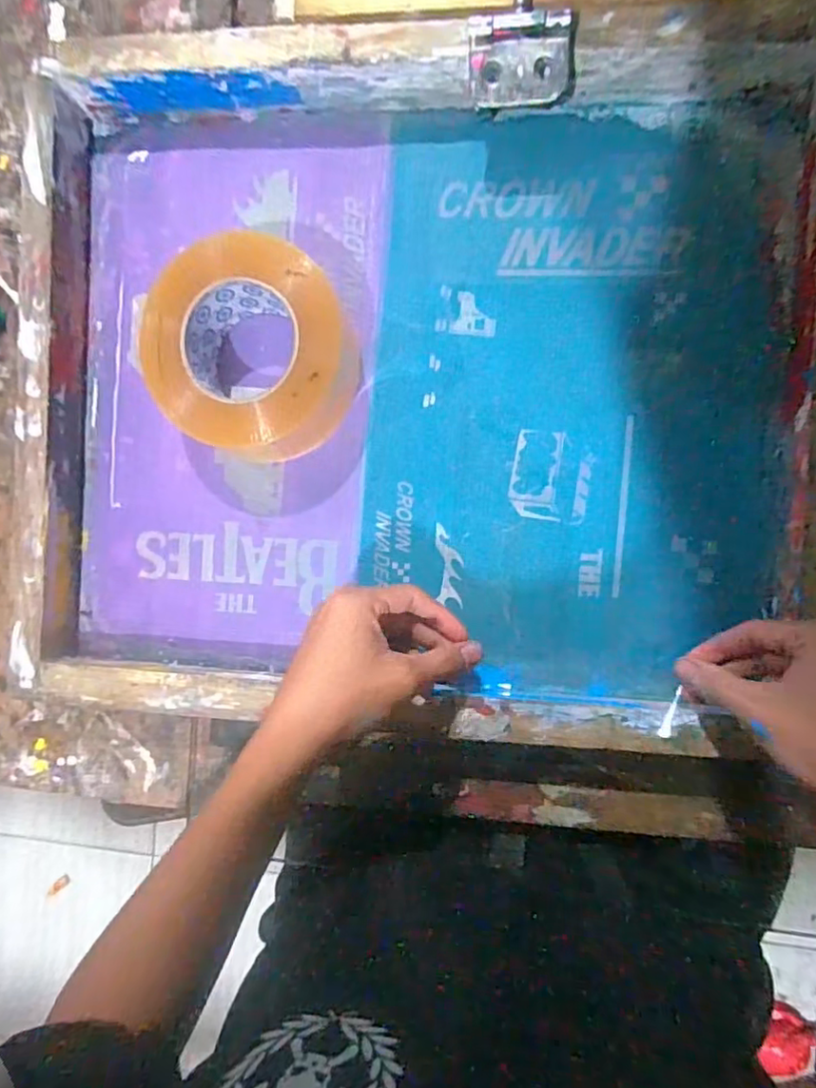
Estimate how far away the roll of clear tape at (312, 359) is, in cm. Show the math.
Edge pixels: (247, 229), (249, 462)
True size: about 16.0 cm
Size in pixels = sqrt((249 - 247)^2 + (462 - 229)^2) = 233 px
Focal length: about 620 px
Depth = focal length * true size / size in pixels = 620 * 16.0 / 233 = 42.6 cm
